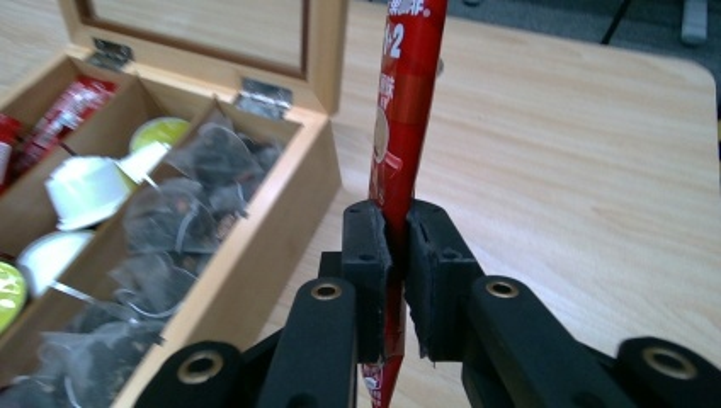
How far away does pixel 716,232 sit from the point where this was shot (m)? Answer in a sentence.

The distance from the camera to pixel 716,232 is 0.250 m.

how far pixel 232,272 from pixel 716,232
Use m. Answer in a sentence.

The direct distance between pixel 232,272 and pixel 716,232 works out to 0.313 m.

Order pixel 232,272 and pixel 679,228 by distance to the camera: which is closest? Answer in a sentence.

Pixel 232,272 and pixel 679,228 differ in depth, and the closer of them is pixel 232,272.

